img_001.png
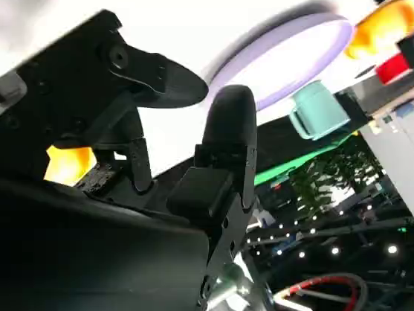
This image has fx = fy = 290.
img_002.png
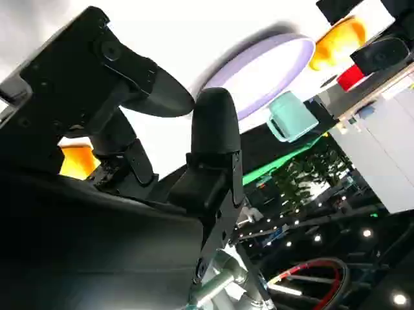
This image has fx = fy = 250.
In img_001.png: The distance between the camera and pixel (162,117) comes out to 0.3 m.
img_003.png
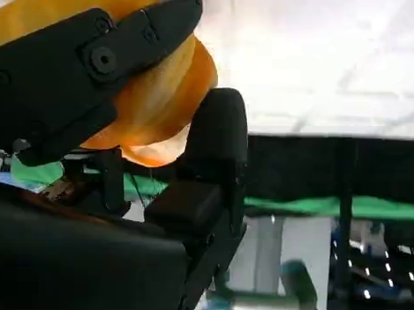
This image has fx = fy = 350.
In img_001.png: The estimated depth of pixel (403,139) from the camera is 2.2 m.
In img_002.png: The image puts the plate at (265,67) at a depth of 0.3 m.
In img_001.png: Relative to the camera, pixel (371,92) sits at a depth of 2.1 m.
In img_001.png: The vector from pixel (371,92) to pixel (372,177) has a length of 2.6 m.
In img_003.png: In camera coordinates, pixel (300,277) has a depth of 1.3 m.
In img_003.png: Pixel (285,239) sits 1.4 m from the camera.
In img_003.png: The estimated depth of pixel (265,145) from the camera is 0.8 m.
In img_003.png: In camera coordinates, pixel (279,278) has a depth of 1.4 m.
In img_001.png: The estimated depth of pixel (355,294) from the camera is 4.0 m.
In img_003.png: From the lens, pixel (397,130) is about 0.4 m away.
